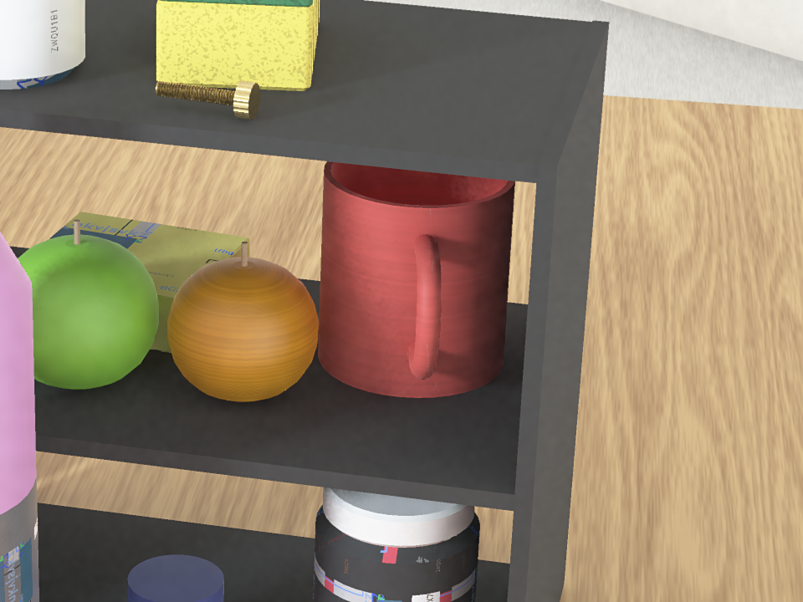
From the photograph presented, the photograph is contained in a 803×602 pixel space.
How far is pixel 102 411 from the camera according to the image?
98.4 centimetres

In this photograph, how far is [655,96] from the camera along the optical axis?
157.83 inches

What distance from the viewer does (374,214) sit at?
979mm

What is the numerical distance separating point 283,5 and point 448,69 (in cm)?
8.3

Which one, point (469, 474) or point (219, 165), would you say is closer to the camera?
point (469, 474)

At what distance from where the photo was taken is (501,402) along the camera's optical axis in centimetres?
100.8

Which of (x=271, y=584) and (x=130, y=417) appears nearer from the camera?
(x=130, y=417)

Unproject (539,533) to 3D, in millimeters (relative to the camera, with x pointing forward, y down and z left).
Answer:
(979, 95, -56)

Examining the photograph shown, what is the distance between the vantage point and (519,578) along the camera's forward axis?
3.108 feet

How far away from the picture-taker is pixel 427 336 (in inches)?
37.66

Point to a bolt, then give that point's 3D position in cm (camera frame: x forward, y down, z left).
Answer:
[237,99], at (90.2, -7.6, 6.2)

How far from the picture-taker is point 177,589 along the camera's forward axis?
1038 mm

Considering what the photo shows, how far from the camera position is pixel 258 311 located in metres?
0.966

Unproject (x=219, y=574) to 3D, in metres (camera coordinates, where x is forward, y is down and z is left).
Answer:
(1.051, 0.121, 0.080)

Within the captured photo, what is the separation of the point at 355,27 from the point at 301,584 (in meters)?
0.276

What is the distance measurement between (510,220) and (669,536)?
26.6 centimetres

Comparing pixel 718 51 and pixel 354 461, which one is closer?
pixel 354 461

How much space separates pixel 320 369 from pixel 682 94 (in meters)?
3.059
